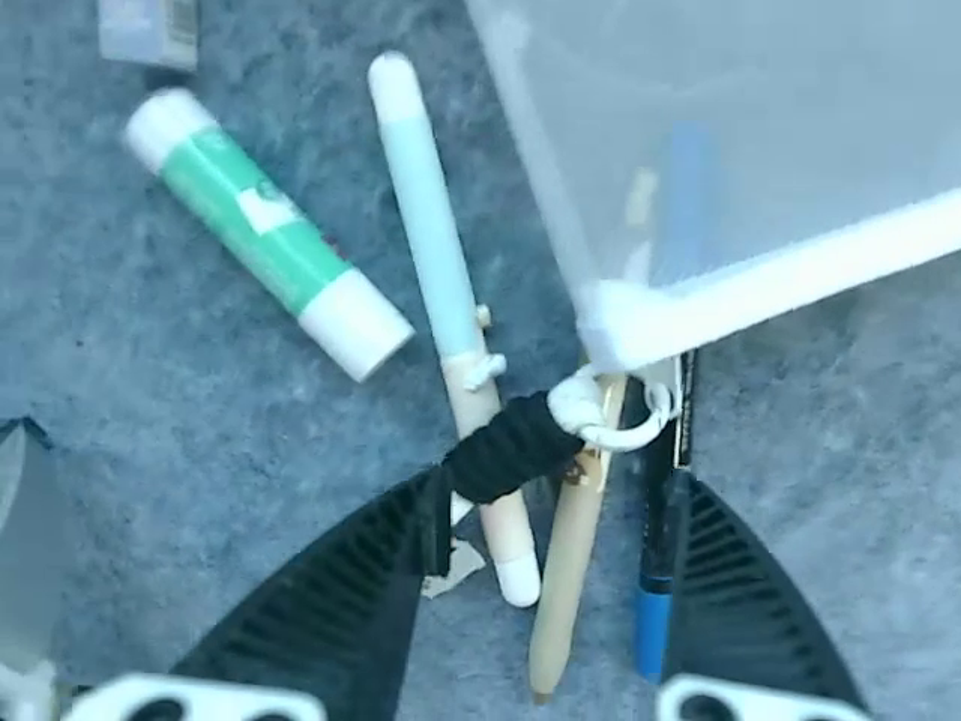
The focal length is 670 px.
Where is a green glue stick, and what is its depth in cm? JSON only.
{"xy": [174, 135], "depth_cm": 16.4}
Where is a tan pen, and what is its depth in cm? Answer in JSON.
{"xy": [581, 487], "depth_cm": 16.9}
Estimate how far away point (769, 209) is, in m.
0.154
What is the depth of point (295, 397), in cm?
18.7
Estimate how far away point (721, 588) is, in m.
0.094
